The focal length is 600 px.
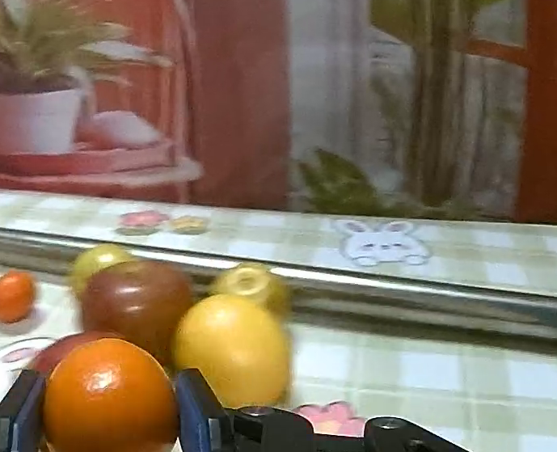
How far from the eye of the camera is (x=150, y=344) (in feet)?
0.985

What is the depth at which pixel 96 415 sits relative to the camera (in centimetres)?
11.5

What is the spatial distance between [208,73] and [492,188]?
369 mm

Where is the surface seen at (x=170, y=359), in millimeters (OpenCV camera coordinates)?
(-55, 70, 307)

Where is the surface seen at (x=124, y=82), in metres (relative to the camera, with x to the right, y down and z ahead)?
(-0.182, -0.175, 0.701)

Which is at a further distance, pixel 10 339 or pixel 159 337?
pixel 10 339

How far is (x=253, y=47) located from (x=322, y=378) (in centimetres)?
45.3

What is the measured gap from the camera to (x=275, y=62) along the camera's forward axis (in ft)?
2.237

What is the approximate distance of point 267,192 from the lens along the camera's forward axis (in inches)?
29.59

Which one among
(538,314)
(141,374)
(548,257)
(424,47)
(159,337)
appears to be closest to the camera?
(141,374)

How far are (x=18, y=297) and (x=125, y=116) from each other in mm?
411

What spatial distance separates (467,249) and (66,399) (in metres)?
0.407

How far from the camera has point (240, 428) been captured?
10.3cm

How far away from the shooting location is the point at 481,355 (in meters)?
0.346

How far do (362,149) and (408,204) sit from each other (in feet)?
0.292

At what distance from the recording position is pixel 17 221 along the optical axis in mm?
507

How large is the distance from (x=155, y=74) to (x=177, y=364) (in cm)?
48.6

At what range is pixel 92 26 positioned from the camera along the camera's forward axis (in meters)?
0.670

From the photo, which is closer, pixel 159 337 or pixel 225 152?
pixel 159 337

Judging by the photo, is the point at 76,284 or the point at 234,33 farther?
the point at 234,33

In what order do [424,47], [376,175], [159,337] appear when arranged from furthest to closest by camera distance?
[376,175] > [424,47] > [159,337]

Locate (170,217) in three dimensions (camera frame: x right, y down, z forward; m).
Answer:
(-0.093, -0.008, 0.520)

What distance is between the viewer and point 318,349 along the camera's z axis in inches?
13.91
